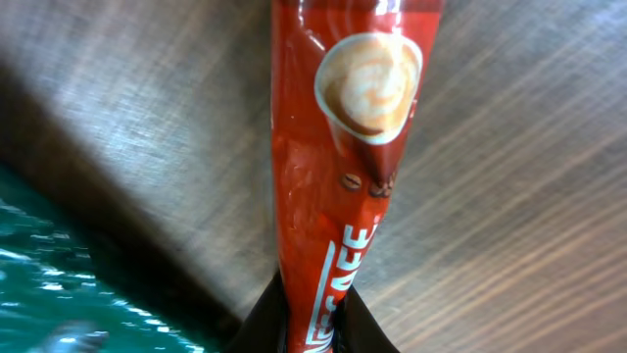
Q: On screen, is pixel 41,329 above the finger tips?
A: No.
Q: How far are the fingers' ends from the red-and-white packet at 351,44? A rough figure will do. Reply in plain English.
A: The red-and-white packet at 351,44 lies roughly 7 centimetres from the fingertips.
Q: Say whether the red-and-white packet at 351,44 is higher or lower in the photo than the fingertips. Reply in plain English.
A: In the photo, the red-and-white packet at 351,44 appears higher than the fingertips.
